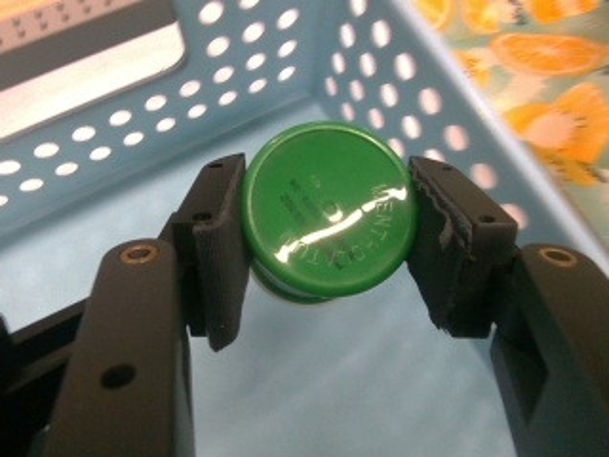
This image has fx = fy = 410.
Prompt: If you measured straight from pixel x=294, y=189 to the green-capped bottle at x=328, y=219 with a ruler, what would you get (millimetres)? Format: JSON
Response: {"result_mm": 9}

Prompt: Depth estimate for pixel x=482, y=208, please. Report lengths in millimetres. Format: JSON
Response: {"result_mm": 81}

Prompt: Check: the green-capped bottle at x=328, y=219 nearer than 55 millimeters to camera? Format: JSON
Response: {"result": false}

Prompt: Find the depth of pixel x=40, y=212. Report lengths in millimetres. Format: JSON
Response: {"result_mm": 178}

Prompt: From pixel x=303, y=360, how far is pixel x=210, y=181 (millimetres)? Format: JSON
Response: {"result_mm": 108}

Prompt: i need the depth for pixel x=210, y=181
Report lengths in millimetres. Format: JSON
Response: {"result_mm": 90}

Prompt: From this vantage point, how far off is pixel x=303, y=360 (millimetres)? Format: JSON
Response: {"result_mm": 173}

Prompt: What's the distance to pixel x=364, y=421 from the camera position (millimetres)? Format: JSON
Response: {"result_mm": 168}

